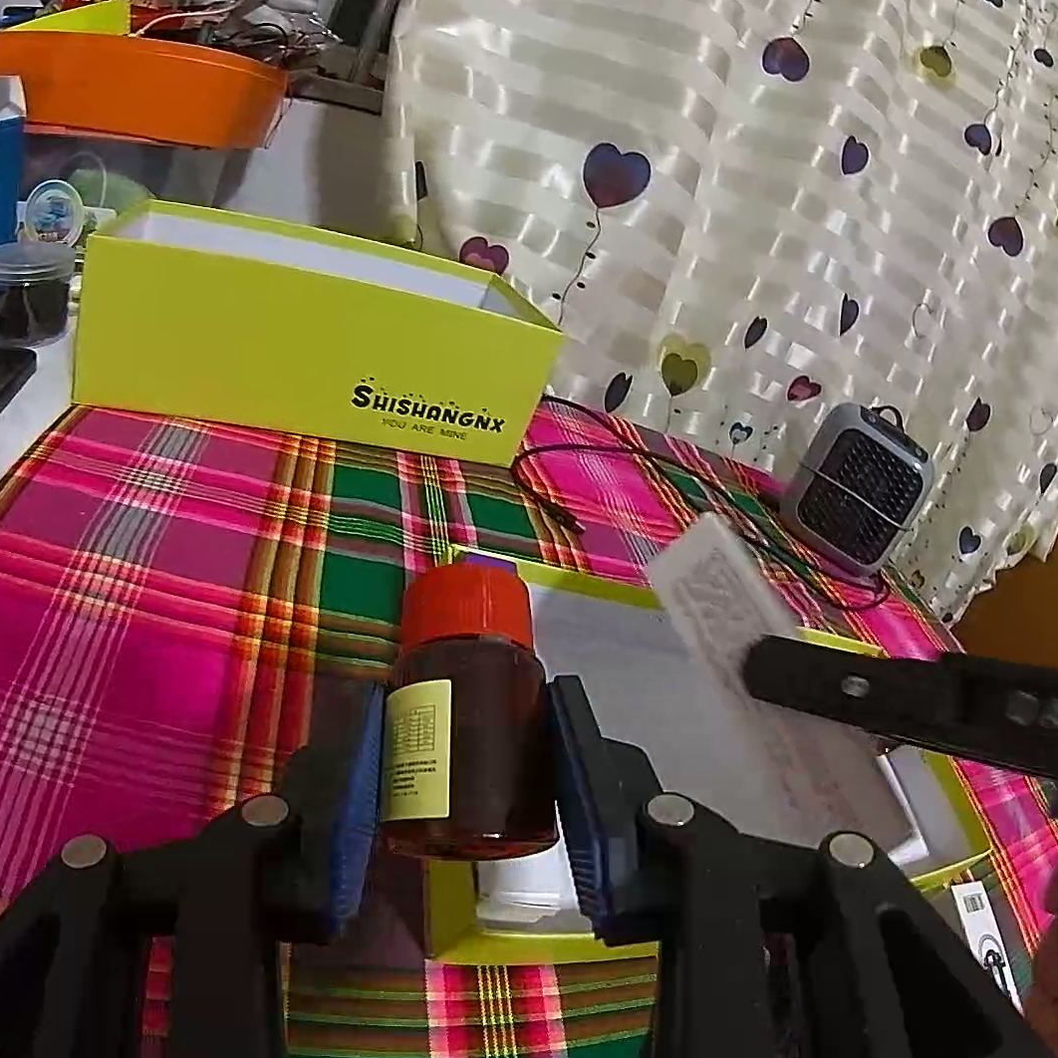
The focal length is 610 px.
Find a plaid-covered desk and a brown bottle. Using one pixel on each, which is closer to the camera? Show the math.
Plaid-covered desk: pixel (74, 631), depth ~ 18.2 cm
Brown bottle: pixel (467, 719), depth ~ 10.4 cm
Comparison: 10.4 < 18.2
Closer to the camera: brown bottle
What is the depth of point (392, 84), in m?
0.403
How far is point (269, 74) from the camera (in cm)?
37.0
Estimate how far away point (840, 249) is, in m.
0.599
